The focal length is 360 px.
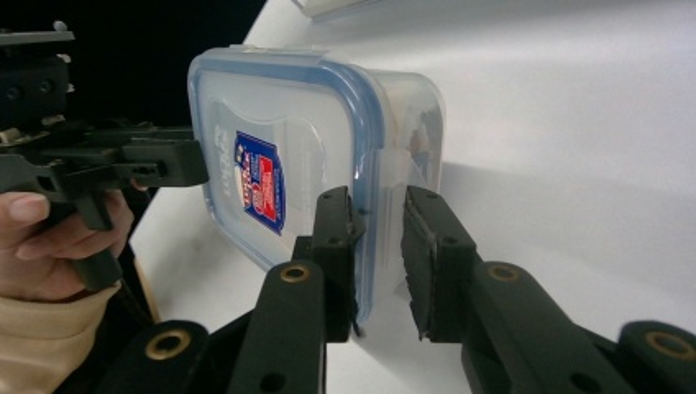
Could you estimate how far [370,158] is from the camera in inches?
3.38

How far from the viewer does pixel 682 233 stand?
4.13 inches

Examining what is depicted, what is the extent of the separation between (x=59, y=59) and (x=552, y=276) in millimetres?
285

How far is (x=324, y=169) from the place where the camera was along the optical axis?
0.349 ft

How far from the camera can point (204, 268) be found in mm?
298

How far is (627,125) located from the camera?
125 mm

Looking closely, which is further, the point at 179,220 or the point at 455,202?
the point at 179,220

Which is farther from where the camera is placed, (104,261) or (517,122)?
(104,261)

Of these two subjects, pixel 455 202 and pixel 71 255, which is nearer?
pixel 455 202

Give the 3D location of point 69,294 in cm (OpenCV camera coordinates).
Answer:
(-19.4, 6.9, 24.7)

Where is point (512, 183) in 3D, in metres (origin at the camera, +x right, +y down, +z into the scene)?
(0.068, -0.006, 0.147)

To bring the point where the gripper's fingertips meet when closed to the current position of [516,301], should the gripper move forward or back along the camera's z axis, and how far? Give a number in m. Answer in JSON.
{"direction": "back", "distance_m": 0.052}

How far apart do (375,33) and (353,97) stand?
0.651ft

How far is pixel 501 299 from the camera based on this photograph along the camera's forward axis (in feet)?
0.200

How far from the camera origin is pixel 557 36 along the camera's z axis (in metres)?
0.157

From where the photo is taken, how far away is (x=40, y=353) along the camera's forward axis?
257 mm

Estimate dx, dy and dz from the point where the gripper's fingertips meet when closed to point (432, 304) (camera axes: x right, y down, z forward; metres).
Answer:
(0.009, 0.016, -0.038)

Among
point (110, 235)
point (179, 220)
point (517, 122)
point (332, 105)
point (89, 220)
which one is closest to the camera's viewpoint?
point (332, 105)

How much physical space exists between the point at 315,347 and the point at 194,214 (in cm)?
33.8

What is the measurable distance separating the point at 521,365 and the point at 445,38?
19.9 centimetres

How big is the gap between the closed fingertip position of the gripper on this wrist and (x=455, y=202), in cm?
6.4

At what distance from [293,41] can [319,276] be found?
1.115 feet

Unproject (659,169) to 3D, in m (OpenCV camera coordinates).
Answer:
(0.101, -0.009, 0.115)

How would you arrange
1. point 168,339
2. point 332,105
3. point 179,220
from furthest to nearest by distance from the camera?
1. point 179,220
2. point 332,105
3. point 168,339

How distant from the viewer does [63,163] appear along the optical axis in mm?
171

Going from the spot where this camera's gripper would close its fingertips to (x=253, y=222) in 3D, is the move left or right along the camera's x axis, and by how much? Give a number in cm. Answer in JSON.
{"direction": "left", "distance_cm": 5.5}

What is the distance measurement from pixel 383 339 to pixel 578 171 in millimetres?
105
